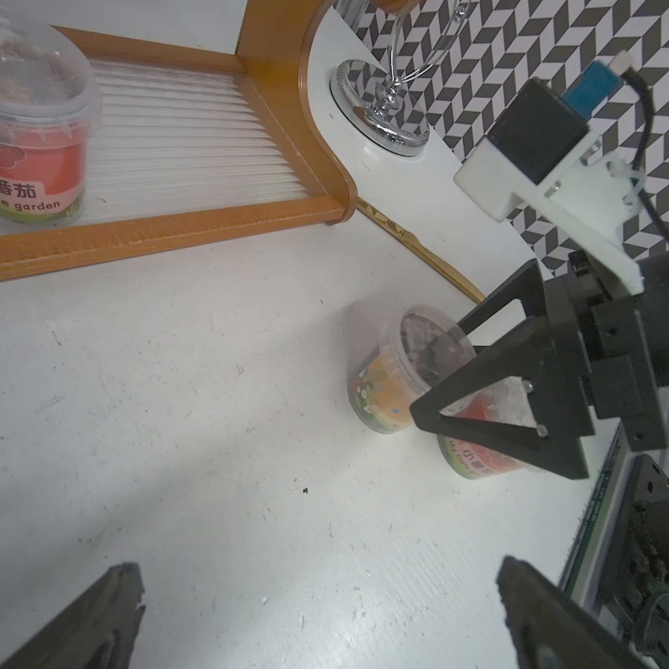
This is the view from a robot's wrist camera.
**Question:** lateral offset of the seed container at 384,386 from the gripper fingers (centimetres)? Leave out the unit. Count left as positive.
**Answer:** -5.3

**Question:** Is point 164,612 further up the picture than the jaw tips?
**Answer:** no

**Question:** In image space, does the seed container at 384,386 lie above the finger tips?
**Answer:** yes

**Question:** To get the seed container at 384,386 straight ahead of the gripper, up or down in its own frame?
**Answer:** down

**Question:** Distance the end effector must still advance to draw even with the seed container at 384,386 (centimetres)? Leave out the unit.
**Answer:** 14.4

